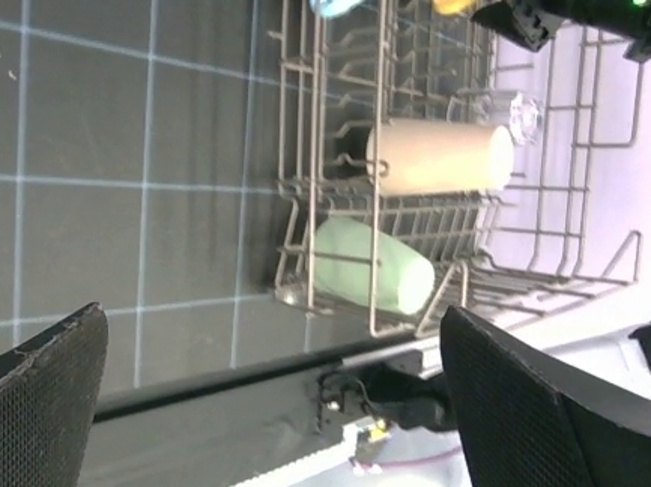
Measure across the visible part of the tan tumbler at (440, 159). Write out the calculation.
Actual size ≈ 7.1 cm
Endpoints: (440, 122), (440, 193)
Apparent size = 193 - 122 = 71 px
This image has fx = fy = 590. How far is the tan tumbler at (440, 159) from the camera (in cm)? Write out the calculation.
Distance from the camera = focal length * actual size / apparent size = 590 * 7.1 / 71 = 59.0 cm
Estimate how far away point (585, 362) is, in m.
0.511
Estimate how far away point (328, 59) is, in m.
0.637
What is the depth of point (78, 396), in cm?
12.6
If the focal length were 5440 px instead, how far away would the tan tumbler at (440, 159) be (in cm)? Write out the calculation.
Distance from the camera = focal length * actual size / apparent size = 5440 * 7.1 / 71 = 544.0 cm
